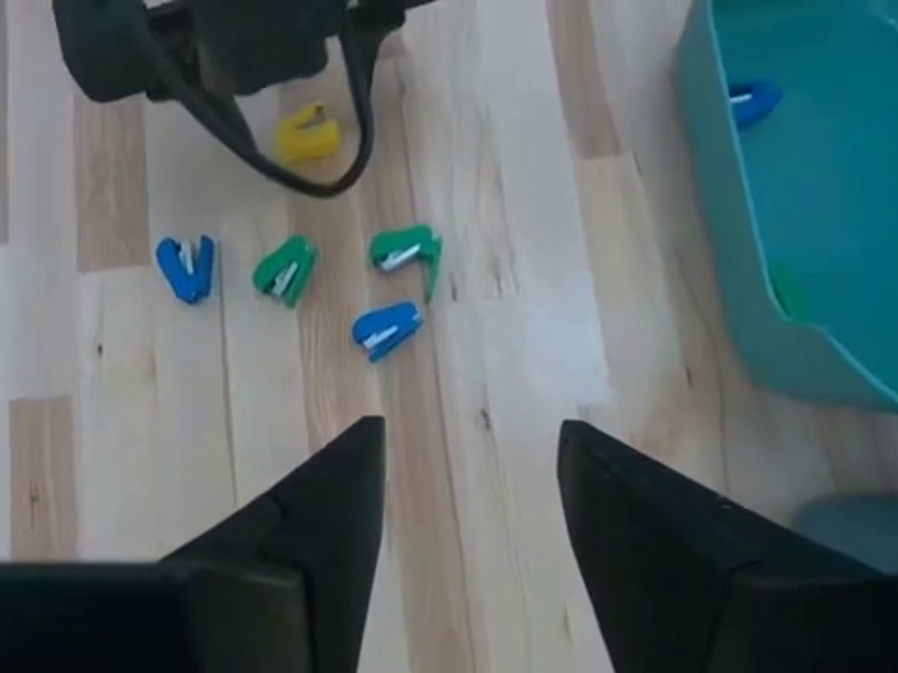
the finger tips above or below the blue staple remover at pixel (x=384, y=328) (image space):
below
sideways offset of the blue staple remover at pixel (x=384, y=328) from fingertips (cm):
left 2.9
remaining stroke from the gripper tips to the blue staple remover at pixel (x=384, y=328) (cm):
22.5
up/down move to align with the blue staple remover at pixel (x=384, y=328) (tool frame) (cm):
down 5.8
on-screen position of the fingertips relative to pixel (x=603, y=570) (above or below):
above
